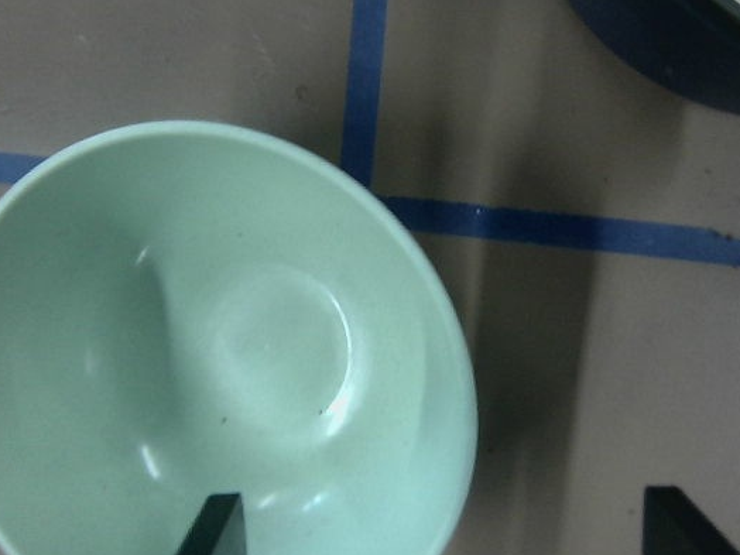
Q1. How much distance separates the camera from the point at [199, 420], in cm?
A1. 21.6 cm

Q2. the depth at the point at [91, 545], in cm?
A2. 18.6 cm

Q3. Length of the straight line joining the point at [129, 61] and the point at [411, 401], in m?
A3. 0.134 m

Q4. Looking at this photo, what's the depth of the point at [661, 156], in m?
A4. 0.181 m

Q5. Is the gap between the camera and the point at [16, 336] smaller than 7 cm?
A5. No

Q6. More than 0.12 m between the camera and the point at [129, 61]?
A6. Yes

